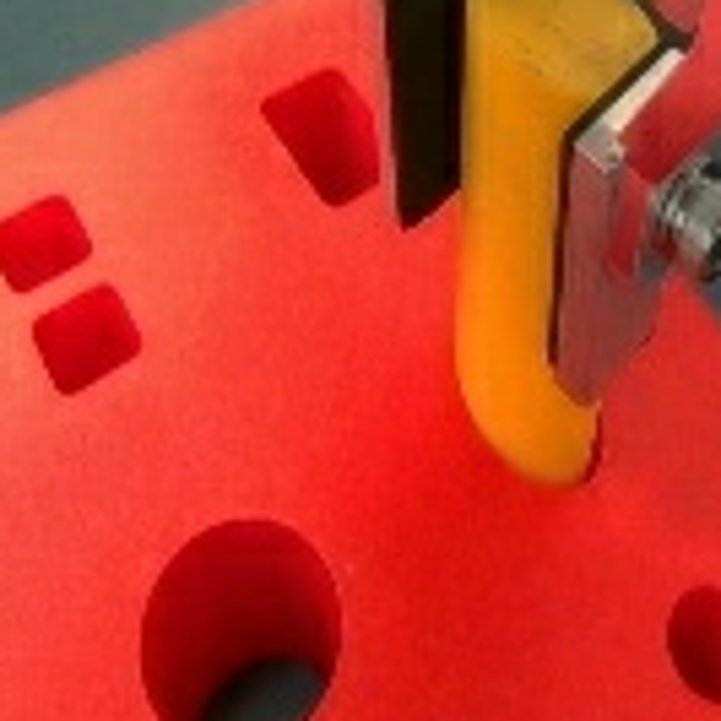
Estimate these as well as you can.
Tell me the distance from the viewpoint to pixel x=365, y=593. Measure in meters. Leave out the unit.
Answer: 0.158
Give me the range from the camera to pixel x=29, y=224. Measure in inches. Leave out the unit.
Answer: 8.1
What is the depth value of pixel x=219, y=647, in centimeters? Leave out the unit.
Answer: 18.8
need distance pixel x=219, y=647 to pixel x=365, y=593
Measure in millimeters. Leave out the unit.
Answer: 46
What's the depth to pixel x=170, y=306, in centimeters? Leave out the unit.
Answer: 19.0
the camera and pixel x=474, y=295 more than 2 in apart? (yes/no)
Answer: yes
